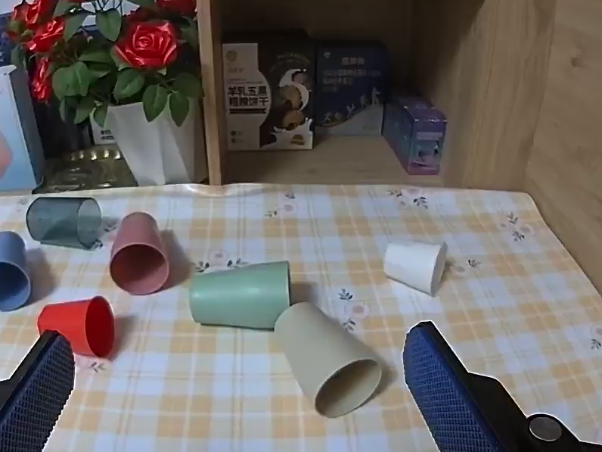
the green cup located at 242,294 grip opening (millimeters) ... 66
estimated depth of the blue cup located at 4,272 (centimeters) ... 55.9
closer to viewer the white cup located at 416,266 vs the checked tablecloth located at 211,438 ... checked tablecloth
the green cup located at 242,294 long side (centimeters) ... 10.7
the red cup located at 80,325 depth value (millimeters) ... 441
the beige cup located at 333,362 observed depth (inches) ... 14.9
